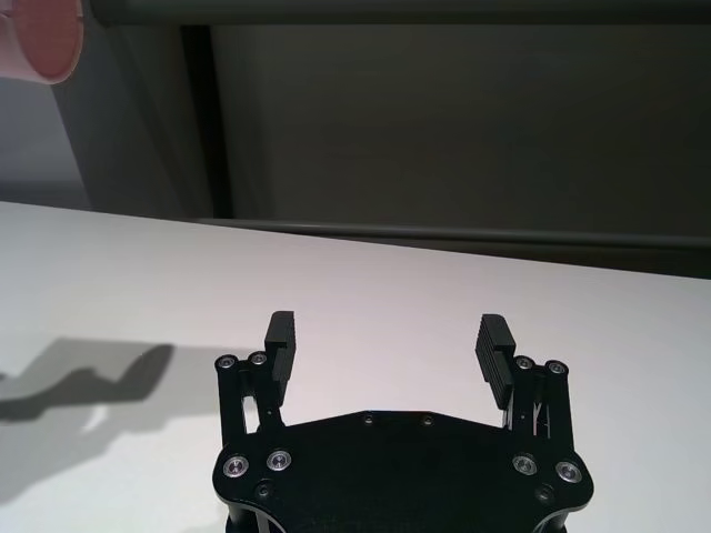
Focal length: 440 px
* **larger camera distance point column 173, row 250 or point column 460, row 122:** Point column 460, row 122
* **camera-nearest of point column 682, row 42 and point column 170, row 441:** Point column 170, row 441
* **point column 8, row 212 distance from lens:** 552 millimeters
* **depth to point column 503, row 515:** 95 millimeters
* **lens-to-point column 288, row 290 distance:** 394 millimeters
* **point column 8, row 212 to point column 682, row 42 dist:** 1060 millimeters
